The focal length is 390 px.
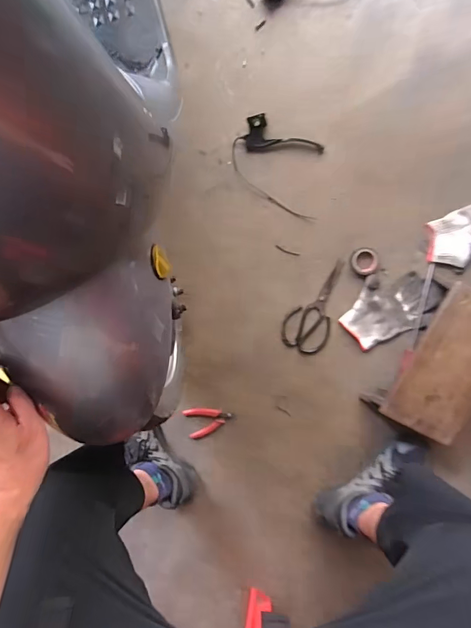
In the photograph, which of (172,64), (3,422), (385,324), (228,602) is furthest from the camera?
(228,602)

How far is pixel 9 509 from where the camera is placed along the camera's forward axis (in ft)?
1.27

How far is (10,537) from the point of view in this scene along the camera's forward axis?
0.38 metres

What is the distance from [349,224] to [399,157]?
0.572 feet

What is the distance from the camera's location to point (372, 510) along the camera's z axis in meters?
0.75

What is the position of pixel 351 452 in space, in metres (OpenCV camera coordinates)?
(0.267, 0.318, 0.912)

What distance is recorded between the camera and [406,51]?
0.82 metres

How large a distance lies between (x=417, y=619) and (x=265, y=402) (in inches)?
20.31

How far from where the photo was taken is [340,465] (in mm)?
917

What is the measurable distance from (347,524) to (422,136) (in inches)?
32.94

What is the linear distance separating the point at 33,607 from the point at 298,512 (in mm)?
683

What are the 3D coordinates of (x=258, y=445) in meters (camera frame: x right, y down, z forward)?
(0.056, 0.319, 0.955)

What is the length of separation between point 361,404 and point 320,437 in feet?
0.40

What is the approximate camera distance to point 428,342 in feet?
2.59

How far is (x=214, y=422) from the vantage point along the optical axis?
3.115ft

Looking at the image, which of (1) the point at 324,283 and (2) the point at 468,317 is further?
(1) the point at 324,283

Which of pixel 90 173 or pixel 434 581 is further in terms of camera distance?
pixel 434 581

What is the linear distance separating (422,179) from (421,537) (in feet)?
2.28

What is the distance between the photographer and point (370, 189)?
0.86 meters

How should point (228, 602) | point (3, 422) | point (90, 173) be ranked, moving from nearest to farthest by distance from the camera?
point (90, 173) → point (3, 422) → point (228, 602)

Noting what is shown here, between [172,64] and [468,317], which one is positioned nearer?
[172,64]

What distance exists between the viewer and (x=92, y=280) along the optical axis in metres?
0.44

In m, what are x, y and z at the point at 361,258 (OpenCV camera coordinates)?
(0.281, -0.125, 0.878)
